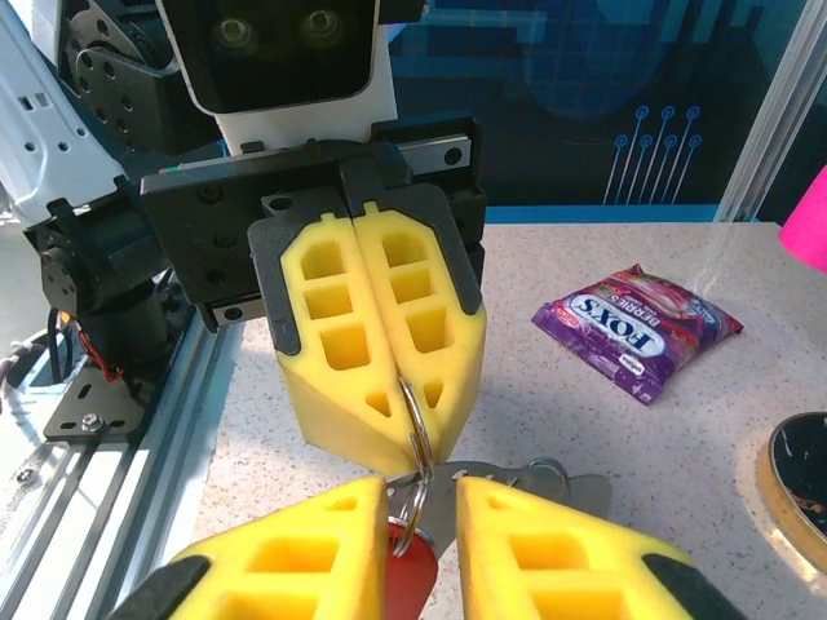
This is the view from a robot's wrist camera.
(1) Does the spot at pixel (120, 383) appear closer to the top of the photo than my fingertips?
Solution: Yes.
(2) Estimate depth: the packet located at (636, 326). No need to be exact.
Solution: Approximately 18 in.
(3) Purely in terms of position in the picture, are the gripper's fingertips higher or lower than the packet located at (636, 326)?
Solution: Lower.
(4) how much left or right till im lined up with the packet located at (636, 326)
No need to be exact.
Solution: 8 in to the right.
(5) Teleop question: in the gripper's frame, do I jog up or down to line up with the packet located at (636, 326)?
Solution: Down.
